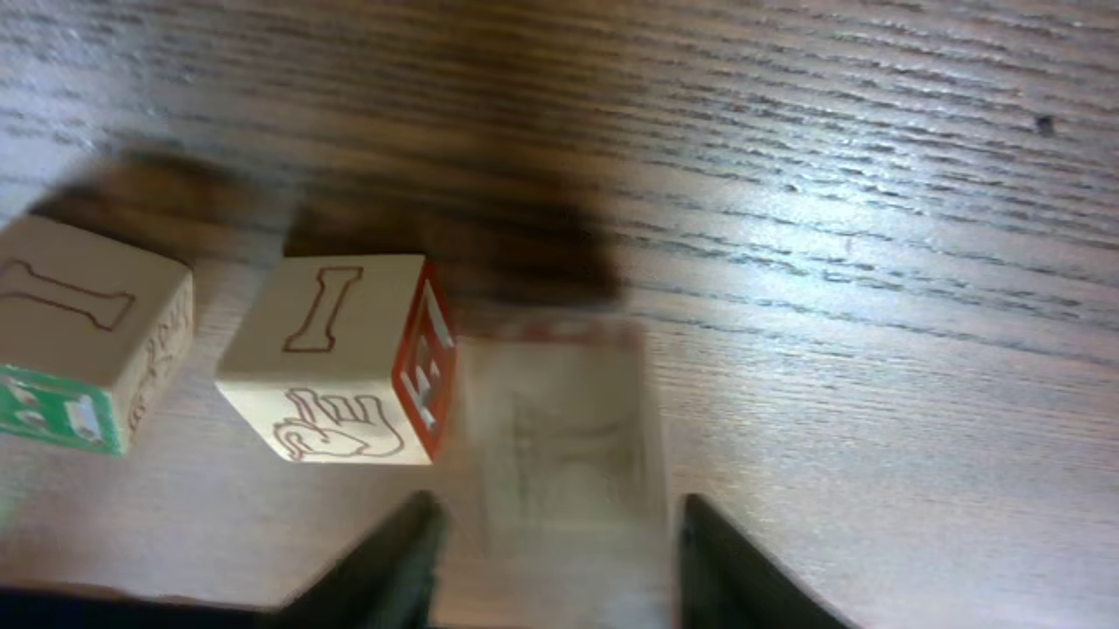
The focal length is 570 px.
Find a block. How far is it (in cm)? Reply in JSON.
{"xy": [95, 296], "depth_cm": 10.1}
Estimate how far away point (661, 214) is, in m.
0.099
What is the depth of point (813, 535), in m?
0.202
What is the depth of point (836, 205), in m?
0.095
